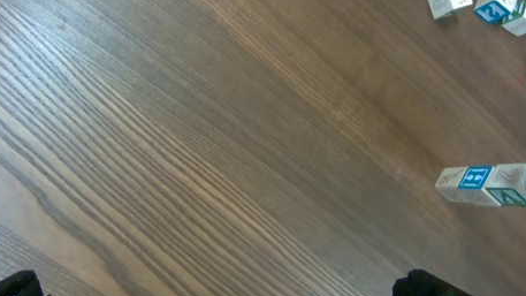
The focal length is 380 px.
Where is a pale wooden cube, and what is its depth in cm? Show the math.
Pixel: (516, 182)
Opposite edges: (514, 164), (514, 205)
Span in the image = 205 − 164 = 41 px
Real span ≈ 4.0 cm
Depth = focal length × real span / span in the image = 380 × 4.0 / 41 = 37.1 cm
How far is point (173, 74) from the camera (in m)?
0.359
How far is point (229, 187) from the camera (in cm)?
36.4
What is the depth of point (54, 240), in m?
0.319
